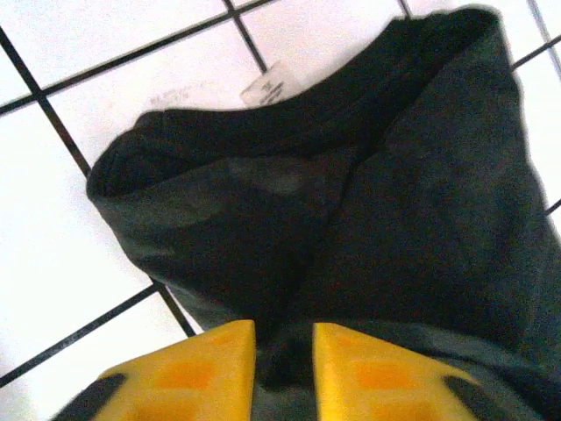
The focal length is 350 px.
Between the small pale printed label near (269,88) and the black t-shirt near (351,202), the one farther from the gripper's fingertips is the small pale printed label.
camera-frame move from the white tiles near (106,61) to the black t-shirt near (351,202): 11.7 centimetres right, 6.4 centimetres down and 1.8 centimetres forward
